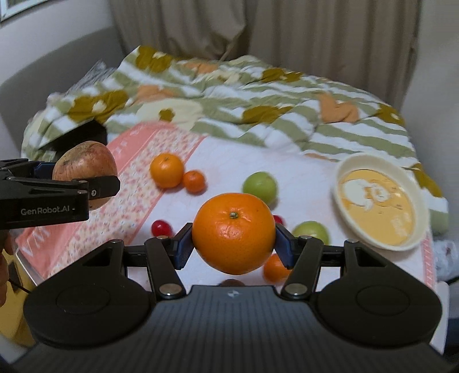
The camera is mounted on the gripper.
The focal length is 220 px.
1. Tell me: right or left, which way does the cream bowl at pixel 364,157 have to move to be centred across the width of the photo?
Left
2. Can you tell me if the small mandarin is too wide for a gripper that opens to 8.9 cm? Reply YES or NO.
NO
3. Keeping the small mandarin where it is, which way must the cream bowl at pixel 364,157 be moved to reach it, right or left?
Left
4. The cream bowl at pixel 364,157: which way does the red tomato at pixel 161,227 have to move to get there, right or left?
Right
5. When the red tomato at pixel 161,227 is moved to the cream bowl at pixel 364,157, is the motion up or down in the image?
Up
